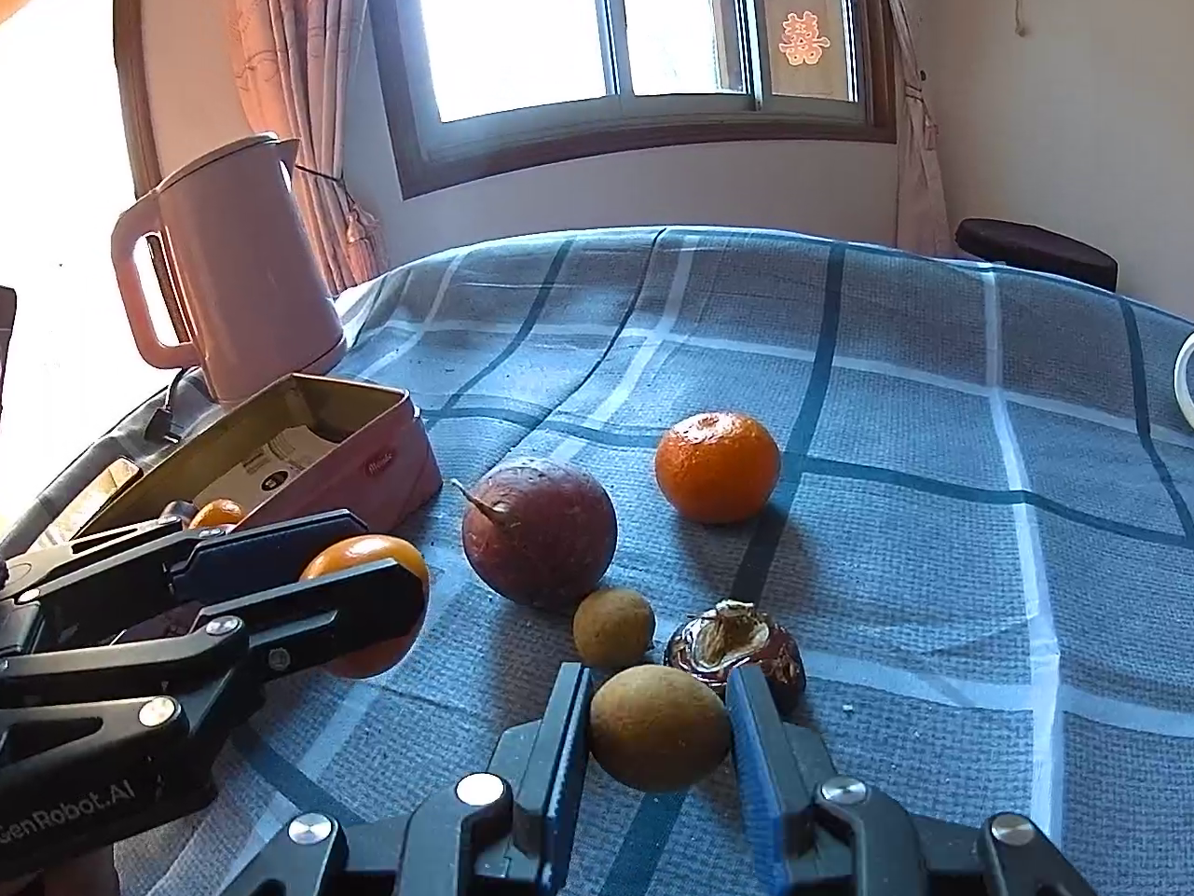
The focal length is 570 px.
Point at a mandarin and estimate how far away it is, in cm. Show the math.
Position in the image: (716, 466)
Endpoints: (654, 468), (780, 468)
Size in the image = 780 - 654 = 126 px
Physical size: about 4.7 cm
Distance = focal length * physical size / size in the image = 570 * 4.7 / 126 = 21.3 cm
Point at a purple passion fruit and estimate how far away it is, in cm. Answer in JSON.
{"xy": [540, 534], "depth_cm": 16.9}
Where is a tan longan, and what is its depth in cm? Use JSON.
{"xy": [658, 730], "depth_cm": 10.2}
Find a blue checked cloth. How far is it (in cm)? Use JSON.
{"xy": [928, 637], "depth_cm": 16.8}
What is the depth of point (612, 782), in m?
0.145
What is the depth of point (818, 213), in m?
1.700
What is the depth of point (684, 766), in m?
0.102
